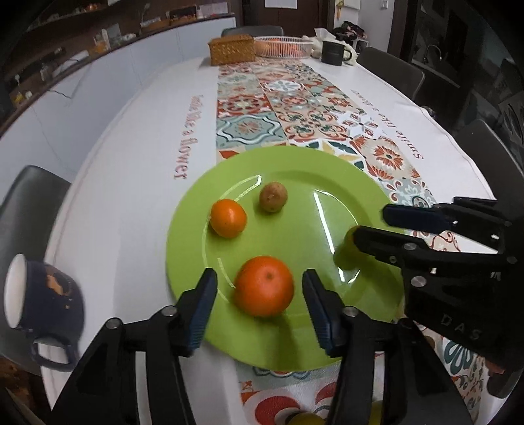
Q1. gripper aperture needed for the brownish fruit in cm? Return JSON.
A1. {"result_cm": 2.6}

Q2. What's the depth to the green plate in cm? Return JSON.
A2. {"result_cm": 21.2}

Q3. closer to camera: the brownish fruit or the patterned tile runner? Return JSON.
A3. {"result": "brownish fruit"}

